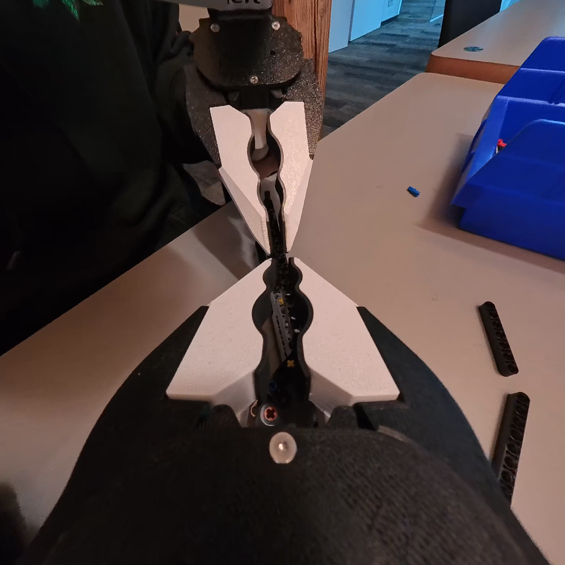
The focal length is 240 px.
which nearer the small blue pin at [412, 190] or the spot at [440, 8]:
The small blue pin at [412, 190]
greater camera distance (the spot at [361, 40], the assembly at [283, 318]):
The spot at [361, 40]
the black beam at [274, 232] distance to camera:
0.169 meters
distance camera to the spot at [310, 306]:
0.095 meters
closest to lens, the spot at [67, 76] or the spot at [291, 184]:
The spot at [291, 184]
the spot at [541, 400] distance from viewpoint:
0.153 meters
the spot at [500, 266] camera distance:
0.213 meters
